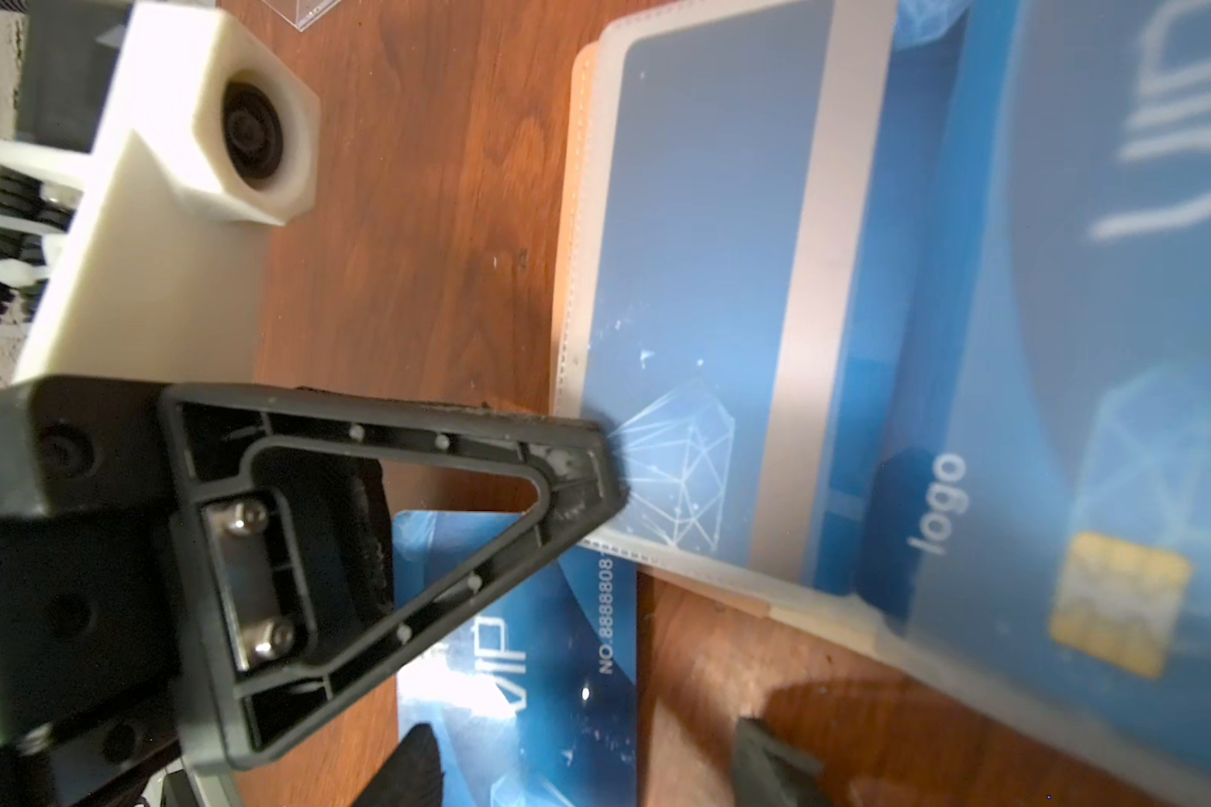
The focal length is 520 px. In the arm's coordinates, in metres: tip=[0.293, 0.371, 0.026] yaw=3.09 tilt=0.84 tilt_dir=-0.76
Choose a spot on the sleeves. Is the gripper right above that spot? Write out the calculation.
Sleeves: pixel (710, 264)
Where the gripper would land: (637, 728)
Error right in the picture ≈ 0.022 m
Error up in the picture ≈ 0.080 m
Picture right, in the arm's axes = (cos(yaw), sin(yaw)) = (cos(3.09), sin(3.09)) = (-0.999, 0.052)
Picture up, in the arm's axes = (-sin(yaw), cos(yaw)) = (-0.052, -0.999)
Move = error right × picture right + error up × picture up = 0.022 × (-0.999, 0.052) + 0.080 × (-0.052, -0.999) = (-0.026, -0.079) m
New position = tip + move = (0.293, 0.371) + (-0.026, -0.079) = (0.267, 0.292) m
Distance to move = √((-0.026)² + (-0.079)²) = 0.083 m
Lined up (within 0.02 m)? 0.083 ≥ 0.02, so no
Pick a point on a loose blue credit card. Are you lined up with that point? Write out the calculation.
Loose blue credit card: pixel (550, 723)
Where the gripper would land: (637, 728)
Error right in the picture ≈ -0.019 m
Error up in the picture ≈ -0.003 m
Picture right, in the arm's axes = (cos(yaw), sin(yaw)) = (cos(3.09), sin(3.09)) = (-0.999, 0.052)
Picture up, in the arm's axes = (-sin(yaw), cos(yaw)) = (-0.052, -0.999)
Move = error right × picture right + error up × picture up = -0.019 × (-0.999, 0.052) + (-0.003) × (-0.052, -0.999) = (0.019, 0.002) m
New position = tip + move = (0.293, 0.371) + (0.019, 0.002) = (0.312, 0.373) m
Distance to move = √(0.019² + 0.002²) = 0.019 m
Lined up (within 0.02 m)? 0.019 < 0.02, so yes
